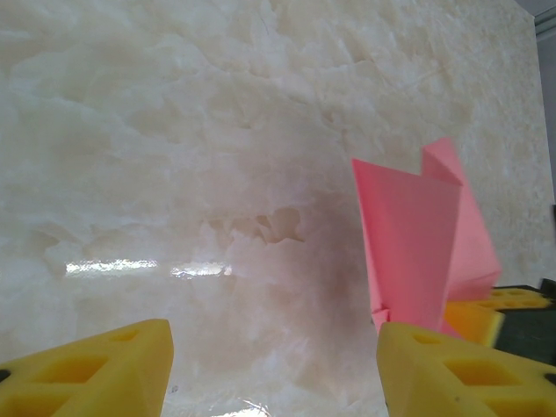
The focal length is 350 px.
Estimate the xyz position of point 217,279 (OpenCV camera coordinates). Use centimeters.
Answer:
(-3.9, 4.6, 22.4)

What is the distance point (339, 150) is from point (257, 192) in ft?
0.32

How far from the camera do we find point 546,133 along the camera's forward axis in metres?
0.62

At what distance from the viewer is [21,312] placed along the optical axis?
16.4 centimetres

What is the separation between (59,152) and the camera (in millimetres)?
181

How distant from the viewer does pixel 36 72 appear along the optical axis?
7.07 inches

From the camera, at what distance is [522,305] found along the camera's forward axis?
0.19 meters

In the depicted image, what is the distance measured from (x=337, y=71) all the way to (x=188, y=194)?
0.614ft

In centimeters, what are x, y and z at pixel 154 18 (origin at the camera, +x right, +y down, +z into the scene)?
(-8.0, -12.3, 22.1)

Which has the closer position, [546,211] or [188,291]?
[188,291]

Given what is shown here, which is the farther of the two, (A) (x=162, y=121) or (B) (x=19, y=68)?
(A) (x=162, y=121)

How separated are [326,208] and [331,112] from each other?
86 millimetres

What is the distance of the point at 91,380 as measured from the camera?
0.06m

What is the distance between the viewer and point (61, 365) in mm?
68

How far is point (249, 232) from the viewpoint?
0.24 meters

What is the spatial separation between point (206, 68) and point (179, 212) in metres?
0.10

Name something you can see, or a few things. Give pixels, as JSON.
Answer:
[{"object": "paper", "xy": [410, 252]}]

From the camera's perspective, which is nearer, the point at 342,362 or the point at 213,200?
the point at 213,200
